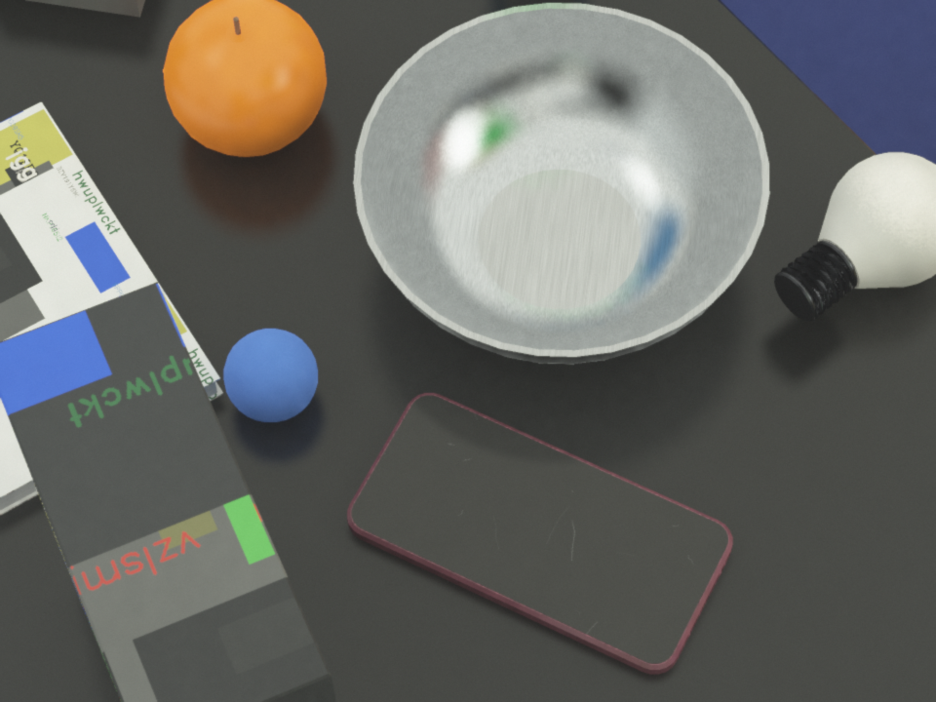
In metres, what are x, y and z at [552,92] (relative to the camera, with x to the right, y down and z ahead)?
(0.038, -0.116, 1.141)

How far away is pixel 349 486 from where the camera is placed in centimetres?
107.5

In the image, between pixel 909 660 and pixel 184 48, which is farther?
pixel 184 48

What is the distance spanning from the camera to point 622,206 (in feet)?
3.72

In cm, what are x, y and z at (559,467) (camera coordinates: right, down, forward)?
(3.8, 4.9, 106.9)

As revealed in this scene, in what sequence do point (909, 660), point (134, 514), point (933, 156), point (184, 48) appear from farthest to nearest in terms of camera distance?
point (933, 156) → point (184, 48) → point (909, 660) → point (134, 514)

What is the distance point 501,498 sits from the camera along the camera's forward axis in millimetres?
1062

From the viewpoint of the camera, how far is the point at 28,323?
1.10m

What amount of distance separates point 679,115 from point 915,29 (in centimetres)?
112.6

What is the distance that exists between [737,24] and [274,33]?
223 mm

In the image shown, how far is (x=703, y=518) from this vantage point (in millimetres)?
1057

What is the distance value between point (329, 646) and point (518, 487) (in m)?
0.10

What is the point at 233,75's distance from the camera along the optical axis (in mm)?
1099

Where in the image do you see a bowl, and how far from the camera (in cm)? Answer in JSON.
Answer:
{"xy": [562, 181], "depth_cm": 113.9}

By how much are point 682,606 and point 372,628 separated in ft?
0.42

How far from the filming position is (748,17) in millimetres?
2209

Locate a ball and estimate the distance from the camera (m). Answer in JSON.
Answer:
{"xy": [270, 375], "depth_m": 1.058}

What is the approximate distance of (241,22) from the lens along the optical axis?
110.7cm

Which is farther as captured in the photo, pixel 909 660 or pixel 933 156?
pixel 933 156
